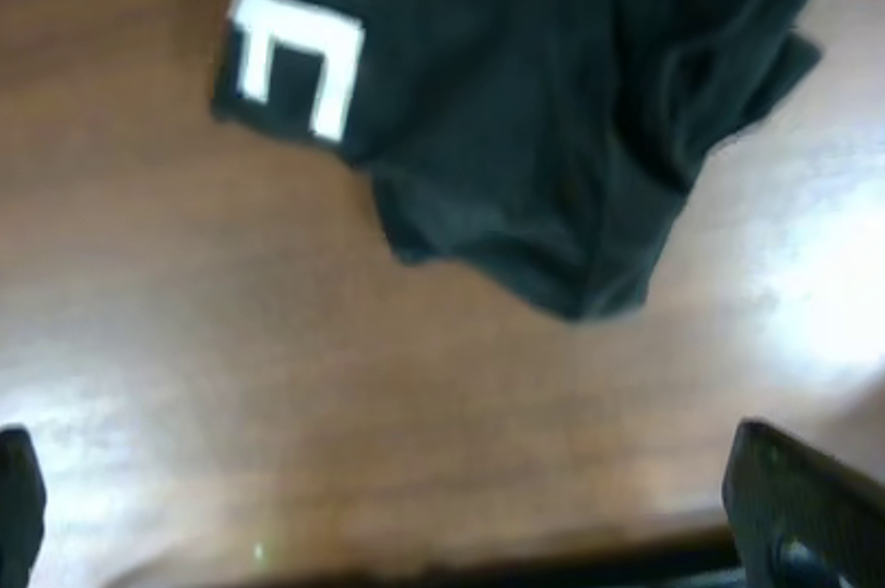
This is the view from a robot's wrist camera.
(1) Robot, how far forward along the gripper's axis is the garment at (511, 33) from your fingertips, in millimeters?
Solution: About 187 mm, forward only.
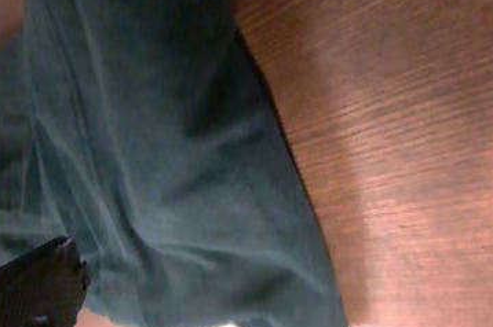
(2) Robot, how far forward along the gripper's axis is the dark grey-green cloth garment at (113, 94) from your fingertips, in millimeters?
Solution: About 70 mm, forward only.
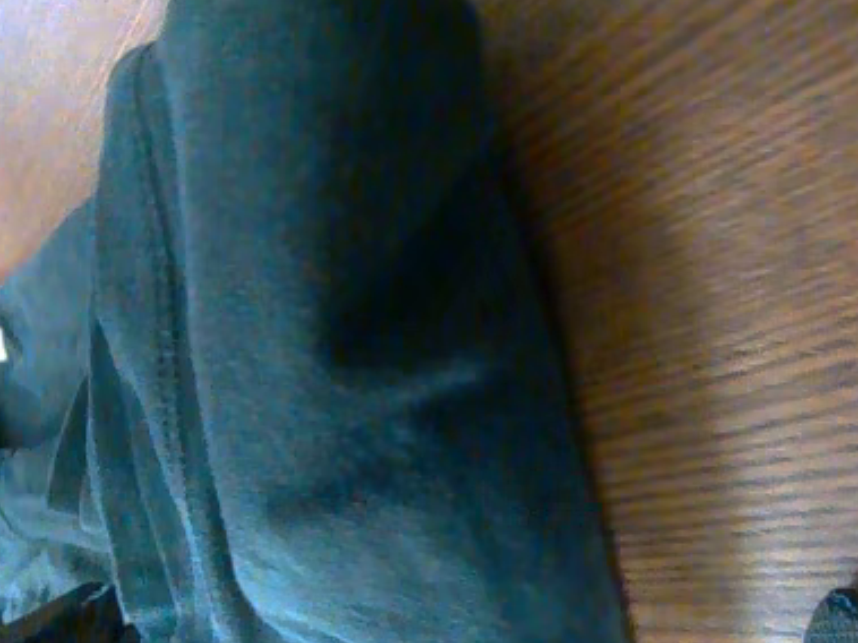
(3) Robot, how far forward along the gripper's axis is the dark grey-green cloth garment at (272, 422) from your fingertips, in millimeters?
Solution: About 20 mm, forward only.
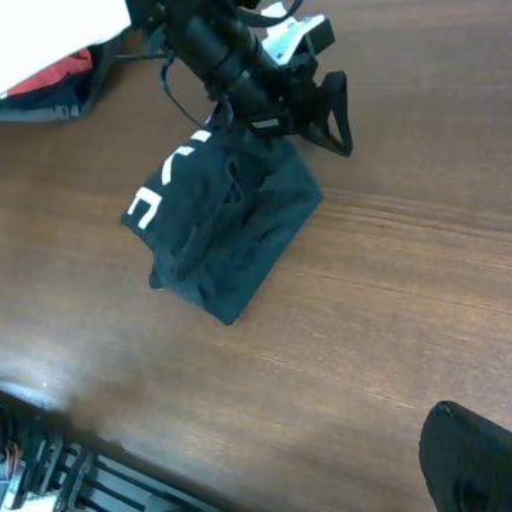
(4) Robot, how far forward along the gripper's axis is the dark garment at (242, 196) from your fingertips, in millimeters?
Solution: About 423 mm, forward only.
